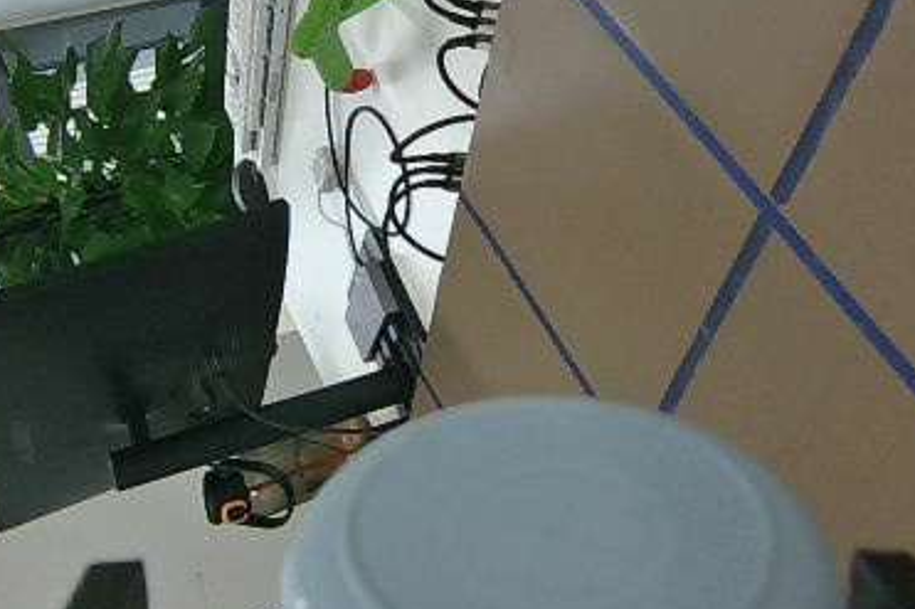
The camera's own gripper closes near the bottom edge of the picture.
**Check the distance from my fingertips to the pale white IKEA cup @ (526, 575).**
about 4.4 centimeters

